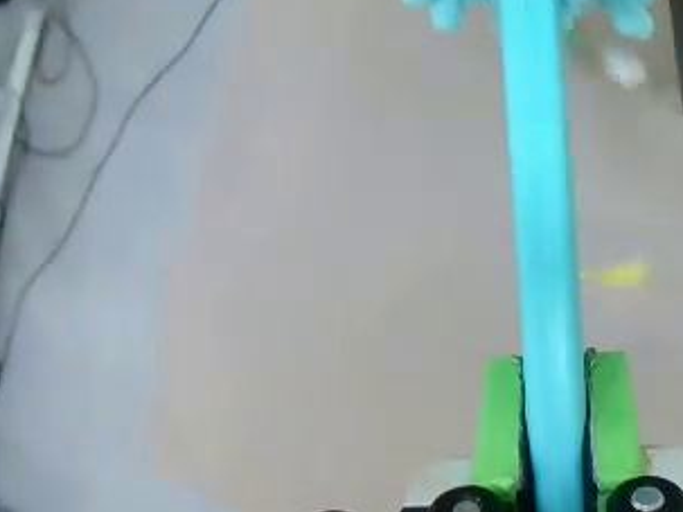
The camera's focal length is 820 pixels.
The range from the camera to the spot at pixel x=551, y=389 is 121 millimeters.
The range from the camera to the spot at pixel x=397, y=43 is 636 millimeters.
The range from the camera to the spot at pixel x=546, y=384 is 121 millimeters.
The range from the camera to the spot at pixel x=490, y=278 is 597 millimeters.
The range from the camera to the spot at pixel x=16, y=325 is 1985 millimeters.
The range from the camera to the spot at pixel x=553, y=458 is 122 millimeters.
